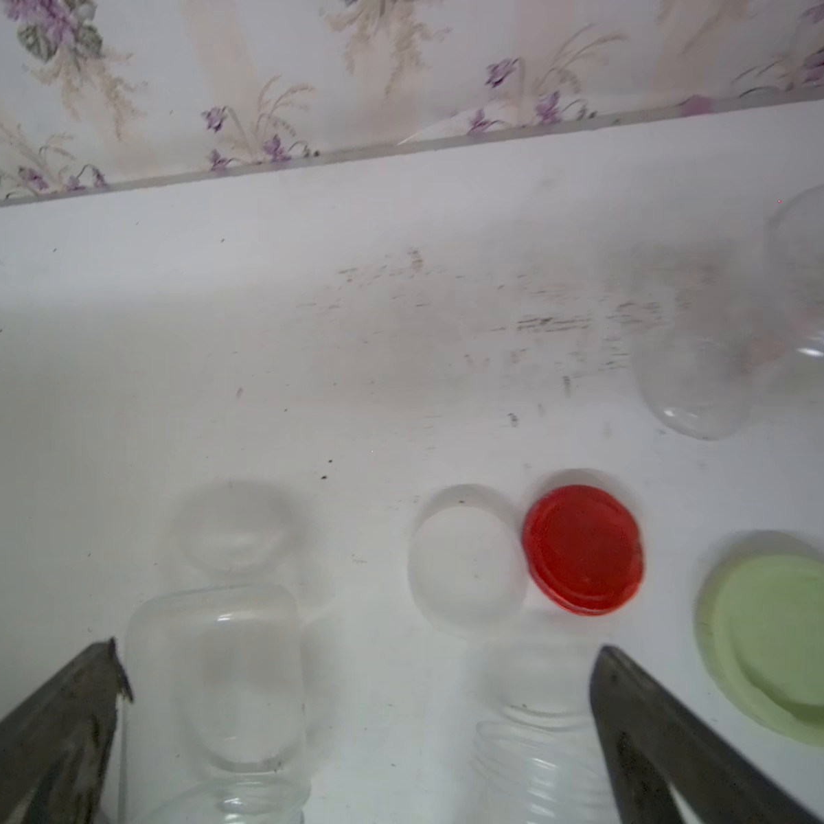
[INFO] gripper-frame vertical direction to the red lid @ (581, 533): Down.
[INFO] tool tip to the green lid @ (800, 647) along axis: 9.5 centimetres.
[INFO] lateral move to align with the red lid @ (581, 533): Right by 12.6 centimetres.
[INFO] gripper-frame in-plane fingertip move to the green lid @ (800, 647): Right by 22.3 centimetres and down by 11.4 centimetres.
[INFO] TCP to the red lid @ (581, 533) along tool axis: 13.8 centimetres.
